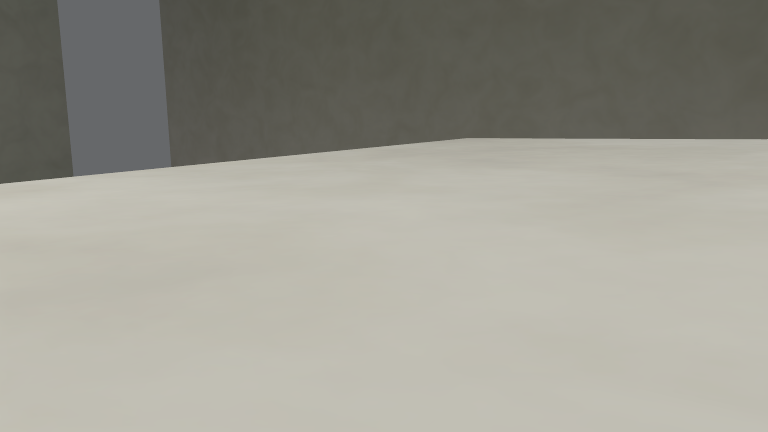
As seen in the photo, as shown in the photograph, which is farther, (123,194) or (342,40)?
(342,40)

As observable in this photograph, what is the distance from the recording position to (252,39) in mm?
9954

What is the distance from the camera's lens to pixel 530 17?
7.405 meters

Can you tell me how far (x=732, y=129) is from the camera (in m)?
6.380

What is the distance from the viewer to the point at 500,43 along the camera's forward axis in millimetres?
7652

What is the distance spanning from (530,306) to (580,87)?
729.8cm

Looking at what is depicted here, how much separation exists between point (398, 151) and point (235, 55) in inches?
375.64

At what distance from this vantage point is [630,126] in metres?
6.928

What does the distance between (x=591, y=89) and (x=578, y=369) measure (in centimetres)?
731.3

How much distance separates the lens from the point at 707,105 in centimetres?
648.0

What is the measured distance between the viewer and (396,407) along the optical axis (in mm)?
173

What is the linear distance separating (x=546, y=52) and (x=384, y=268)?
741.2cm

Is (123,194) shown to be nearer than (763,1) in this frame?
Yes

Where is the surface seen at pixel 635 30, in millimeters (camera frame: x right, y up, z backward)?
(2357, 1739, -6778)

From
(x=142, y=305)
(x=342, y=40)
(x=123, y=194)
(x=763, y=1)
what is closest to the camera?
(x=142, y=305)

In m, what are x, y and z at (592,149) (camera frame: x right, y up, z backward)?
(0.309, 0.099, -1.073)

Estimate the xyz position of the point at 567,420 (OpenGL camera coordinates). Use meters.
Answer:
(0.041, -0.046, -0.163)

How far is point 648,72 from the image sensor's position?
6757 mm

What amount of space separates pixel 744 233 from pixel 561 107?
722.0 cm

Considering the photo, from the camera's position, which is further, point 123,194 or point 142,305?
point 123,194

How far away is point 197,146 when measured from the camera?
11005mm

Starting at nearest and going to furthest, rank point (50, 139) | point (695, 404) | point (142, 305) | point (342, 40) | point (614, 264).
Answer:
1. point (695, 404)
2. point (142, 305)
3. point (614, 264)
4. point (342, 40)
5. point (50, 139)

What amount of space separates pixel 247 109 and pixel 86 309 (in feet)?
33.528
